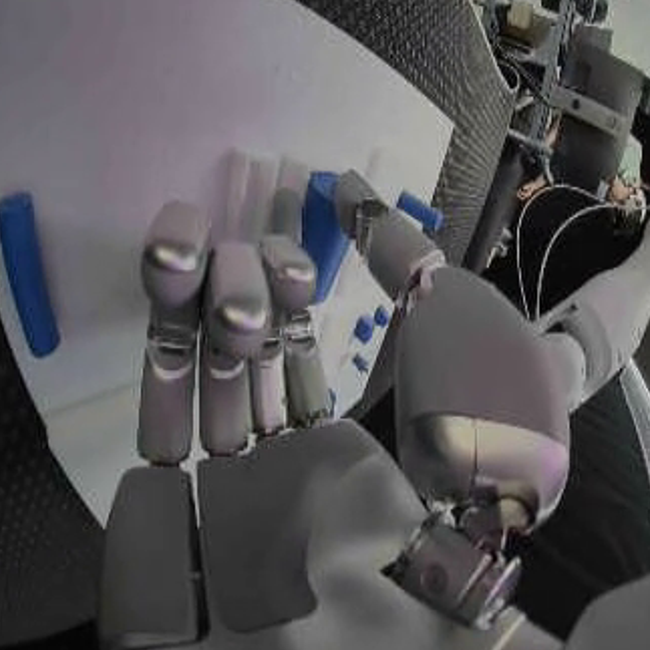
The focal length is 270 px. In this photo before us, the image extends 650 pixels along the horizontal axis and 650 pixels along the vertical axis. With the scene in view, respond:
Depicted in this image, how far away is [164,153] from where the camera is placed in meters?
0.089

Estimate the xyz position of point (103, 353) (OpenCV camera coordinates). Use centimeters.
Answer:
(-11.1, 1.6, 11.1)

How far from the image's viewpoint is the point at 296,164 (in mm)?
139

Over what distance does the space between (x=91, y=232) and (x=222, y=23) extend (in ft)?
0.286

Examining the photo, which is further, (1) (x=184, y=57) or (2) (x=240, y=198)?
(2) (x=240, y=198)

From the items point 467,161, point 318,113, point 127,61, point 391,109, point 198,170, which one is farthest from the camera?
point 467,161

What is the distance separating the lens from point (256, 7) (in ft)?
0.258

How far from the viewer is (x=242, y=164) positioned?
11.4 cm

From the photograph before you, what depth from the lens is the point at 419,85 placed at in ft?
0.608

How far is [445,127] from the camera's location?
24.6 centimetres

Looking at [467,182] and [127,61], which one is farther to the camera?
[467,182]

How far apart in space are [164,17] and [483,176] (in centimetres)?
58.6

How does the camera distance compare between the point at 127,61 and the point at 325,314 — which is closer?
the point at 127,61

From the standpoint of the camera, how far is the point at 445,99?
0.742 feet

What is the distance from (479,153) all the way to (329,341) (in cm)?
38.5

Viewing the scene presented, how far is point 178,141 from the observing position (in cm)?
9.1

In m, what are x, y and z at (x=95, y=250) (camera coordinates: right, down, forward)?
(-0.096, -0.020, 0.087)

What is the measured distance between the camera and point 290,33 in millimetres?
95

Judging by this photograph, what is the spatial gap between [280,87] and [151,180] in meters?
0.071

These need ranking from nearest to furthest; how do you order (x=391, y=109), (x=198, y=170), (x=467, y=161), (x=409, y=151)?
(x=198, y=170), (x=391, y=109), (x=409, y=151), (x=467, y=161)

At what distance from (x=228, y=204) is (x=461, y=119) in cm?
31.7

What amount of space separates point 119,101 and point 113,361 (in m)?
0.101

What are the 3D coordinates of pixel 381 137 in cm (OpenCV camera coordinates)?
(4.3, -11.1, 17.8)
